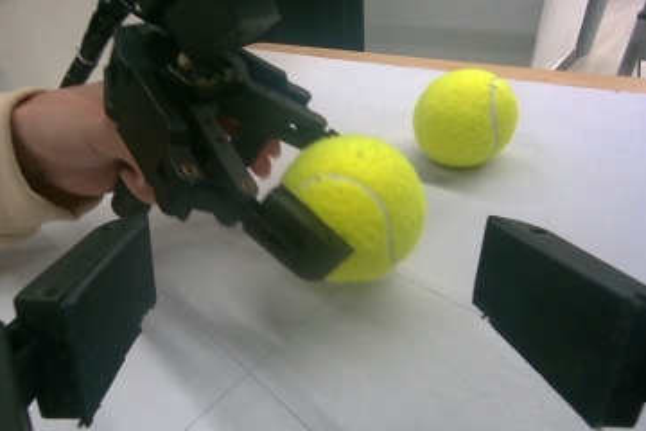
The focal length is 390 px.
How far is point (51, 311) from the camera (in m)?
0.062
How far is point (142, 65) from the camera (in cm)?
15.4
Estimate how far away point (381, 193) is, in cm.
15.6
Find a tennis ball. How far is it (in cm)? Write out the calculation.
Pixel: (350, 176)
Endpoints: (330, 137), (391, 269)
Apparent span = sqrt((391 - 330)**2 + (269 - 137)**2) = 145 px
True span ~ 6.3 cm
Depth = focal length * true span / apparent span = 390 * 6.3 / 145 = 16.9 cm
